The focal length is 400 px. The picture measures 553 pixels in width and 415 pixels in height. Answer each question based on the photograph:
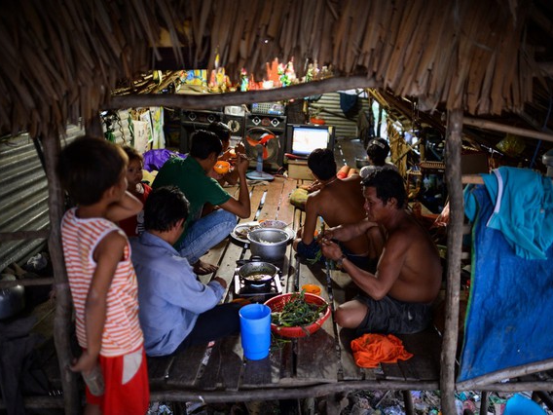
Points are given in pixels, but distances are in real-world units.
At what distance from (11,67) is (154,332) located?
2.02 meters

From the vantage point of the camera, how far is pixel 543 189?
2802 millimetres

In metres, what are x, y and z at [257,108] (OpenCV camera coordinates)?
(-0.44, -2.31, 9.32)

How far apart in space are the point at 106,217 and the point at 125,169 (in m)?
0.37

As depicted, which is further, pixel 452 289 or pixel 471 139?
pixel 471 139

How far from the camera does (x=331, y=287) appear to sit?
4.39m

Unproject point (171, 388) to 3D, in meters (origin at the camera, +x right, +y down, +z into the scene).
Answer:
(-0.80, 1.39, 3.06)

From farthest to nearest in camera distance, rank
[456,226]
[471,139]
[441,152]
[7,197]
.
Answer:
[441,152] > [471,139] > [7,197] > [456,226]

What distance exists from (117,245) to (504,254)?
106 inches

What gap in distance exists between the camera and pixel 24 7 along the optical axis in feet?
7.59

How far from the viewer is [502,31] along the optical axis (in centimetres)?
249

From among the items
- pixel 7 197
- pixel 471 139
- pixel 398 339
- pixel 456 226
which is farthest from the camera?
pixel 471 139

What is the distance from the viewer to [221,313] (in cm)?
348

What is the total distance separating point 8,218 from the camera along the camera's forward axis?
4518 mm

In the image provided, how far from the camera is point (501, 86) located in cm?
259

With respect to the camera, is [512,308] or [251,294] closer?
[512,308]

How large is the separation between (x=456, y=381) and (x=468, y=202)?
1422mm

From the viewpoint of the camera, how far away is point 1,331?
2990 millimetres

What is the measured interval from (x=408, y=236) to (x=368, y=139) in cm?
1469

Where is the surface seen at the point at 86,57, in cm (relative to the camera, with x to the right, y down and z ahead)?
(-116, -91, 245)

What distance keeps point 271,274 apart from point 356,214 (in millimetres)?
1263

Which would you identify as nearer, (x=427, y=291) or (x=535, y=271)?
(x=535, y=271)

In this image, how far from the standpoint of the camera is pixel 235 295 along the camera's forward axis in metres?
4.03
